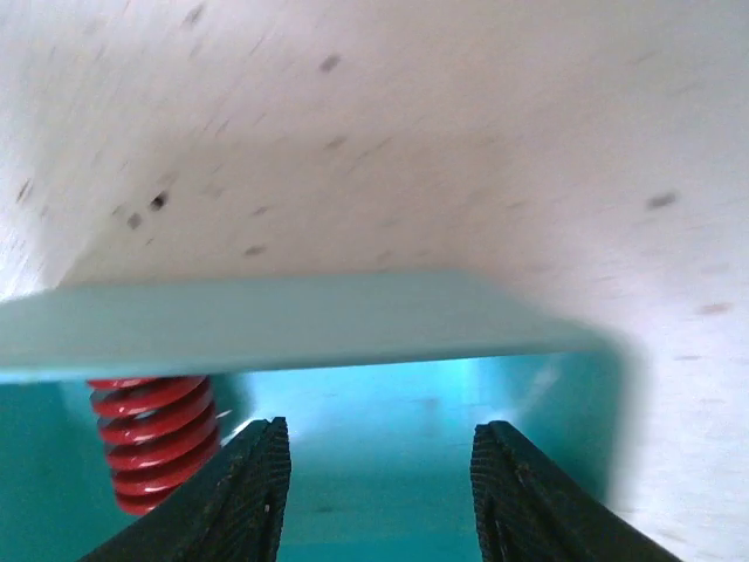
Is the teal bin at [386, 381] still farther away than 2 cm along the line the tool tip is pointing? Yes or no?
Yes
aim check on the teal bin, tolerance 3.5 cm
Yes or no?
Yes
